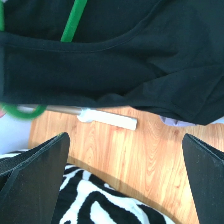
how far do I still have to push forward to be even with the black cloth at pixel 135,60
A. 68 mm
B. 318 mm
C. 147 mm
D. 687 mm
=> C. 147 mm
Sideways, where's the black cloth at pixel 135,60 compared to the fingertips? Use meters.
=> Right 0.011 m
